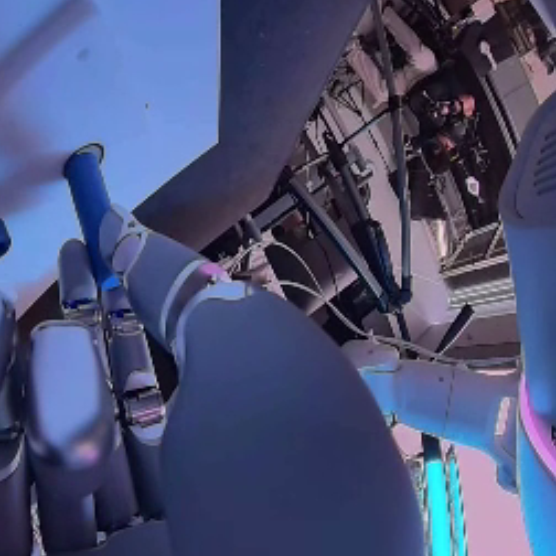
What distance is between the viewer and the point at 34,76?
67 mm

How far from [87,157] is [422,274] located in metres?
3.58

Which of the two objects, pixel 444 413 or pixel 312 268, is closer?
pixel 444 413

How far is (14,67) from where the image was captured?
60 millimetres

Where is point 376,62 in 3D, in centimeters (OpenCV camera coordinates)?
(85.4, -138.4, 223.1)

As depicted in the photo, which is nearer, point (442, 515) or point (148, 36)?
point (148, 36)

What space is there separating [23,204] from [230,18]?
125 millimetres

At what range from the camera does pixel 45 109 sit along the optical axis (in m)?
0.08

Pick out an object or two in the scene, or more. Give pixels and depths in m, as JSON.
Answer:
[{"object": "slim blue peg", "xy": [84, 197], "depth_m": 0.109}]

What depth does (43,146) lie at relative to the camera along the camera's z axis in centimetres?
9.2

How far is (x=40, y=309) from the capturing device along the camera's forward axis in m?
0.22

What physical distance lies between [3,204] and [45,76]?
2.18 inches

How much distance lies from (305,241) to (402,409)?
1219 millimetres

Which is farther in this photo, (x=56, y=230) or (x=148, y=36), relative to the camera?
(x=56, y=230)

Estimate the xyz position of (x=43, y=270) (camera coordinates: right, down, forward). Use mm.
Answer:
(-168, -11, 170)

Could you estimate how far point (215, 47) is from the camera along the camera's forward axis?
5.57 inches

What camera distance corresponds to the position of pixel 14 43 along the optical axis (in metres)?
0.06

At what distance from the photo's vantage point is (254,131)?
28.9 cm
